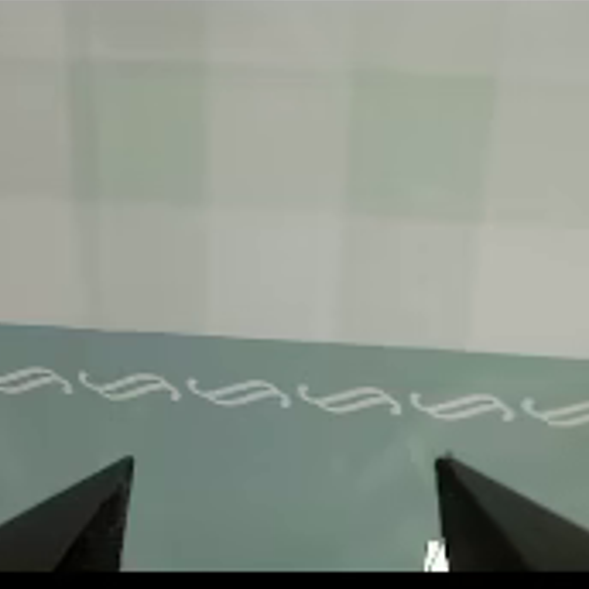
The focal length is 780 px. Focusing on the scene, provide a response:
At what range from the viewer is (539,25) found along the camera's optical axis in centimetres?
22.9

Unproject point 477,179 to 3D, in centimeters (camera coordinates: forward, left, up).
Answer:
(24.4, -5.6, 3.5)

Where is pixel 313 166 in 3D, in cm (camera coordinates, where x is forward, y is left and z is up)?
(24.4, -0.6, 4.0)

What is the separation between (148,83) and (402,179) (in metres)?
0.082

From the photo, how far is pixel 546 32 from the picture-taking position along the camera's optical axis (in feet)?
0.754

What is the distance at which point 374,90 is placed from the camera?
0.236 m

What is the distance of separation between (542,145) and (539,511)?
123 mm

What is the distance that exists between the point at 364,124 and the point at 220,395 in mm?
101

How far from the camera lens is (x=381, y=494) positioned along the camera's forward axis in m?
0.279

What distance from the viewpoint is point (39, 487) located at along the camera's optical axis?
28.4 cm

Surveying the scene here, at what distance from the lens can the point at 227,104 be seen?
23.9cm

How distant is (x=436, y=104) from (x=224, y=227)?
0.245 ft

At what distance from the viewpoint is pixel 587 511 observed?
0.280 metres

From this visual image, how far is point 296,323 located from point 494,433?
80 mm

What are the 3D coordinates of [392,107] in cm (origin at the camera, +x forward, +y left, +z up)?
(23.8, -2.9, 5.6)

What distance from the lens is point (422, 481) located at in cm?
27.7

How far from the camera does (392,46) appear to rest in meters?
0.232

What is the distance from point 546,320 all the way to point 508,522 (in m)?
0.117
